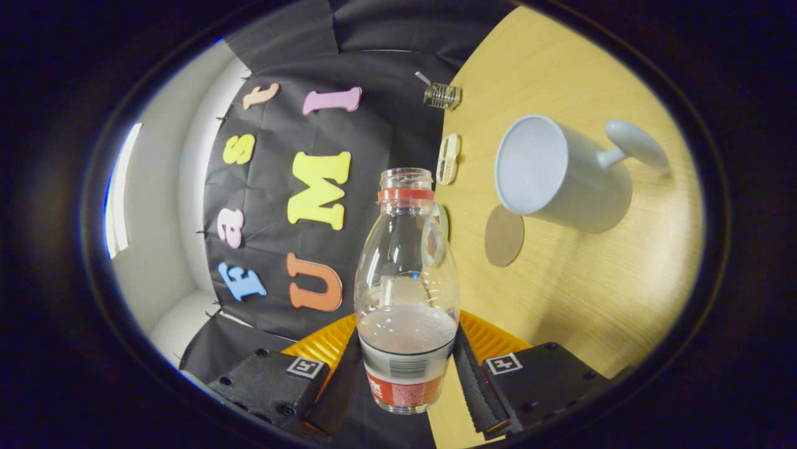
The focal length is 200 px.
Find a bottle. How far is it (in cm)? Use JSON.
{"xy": [405, 278], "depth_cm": 9.4}
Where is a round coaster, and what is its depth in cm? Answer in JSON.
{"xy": [505, 222], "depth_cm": 29.5}
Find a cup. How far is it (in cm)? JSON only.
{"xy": [563, 179], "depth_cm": 7.2}
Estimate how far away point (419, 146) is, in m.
0.748
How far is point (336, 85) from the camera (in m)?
0.686
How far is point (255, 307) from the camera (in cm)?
89.8
